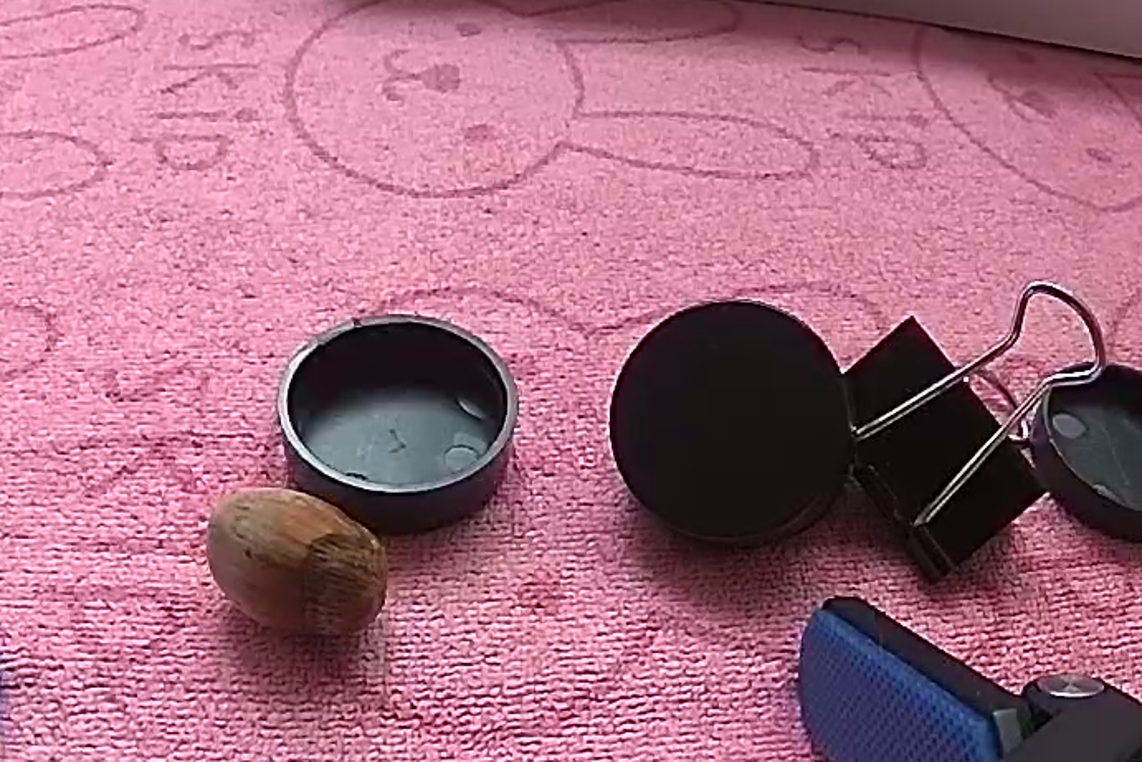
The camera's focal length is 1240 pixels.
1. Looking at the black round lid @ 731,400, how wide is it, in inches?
1.3 in wide.
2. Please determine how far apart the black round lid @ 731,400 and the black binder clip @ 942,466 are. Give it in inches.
My estimate is 1.3 in.
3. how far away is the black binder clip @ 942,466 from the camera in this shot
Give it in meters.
I'd say 0.164 m.
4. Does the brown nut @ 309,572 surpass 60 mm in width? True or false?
false
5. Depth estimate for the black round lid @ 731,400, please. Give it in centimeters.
Looks like 16.4 cm.
